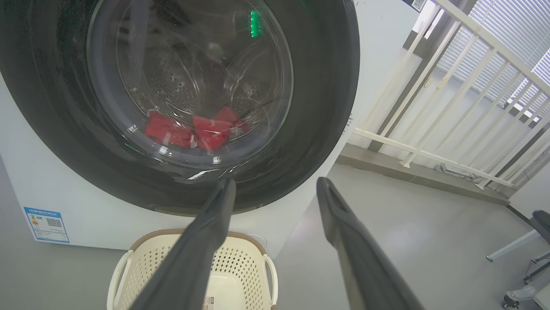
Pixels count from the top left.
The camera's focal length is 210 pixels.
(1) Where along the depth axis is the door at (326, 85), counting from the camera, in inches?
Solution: Looks like 12.5 inches.
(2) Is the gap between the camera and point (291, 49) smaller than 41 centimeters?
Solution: Yes
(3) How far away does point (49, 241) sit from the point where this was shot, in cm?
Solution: I'd say 45.0 centimeters.
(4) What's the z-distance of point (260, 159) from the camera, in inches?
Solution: It's about 15.8 inches away.
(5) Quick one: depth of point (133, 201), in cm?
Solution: Close to 37.6 centimeters.
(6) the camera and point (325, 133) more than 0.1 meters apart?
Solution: Yes
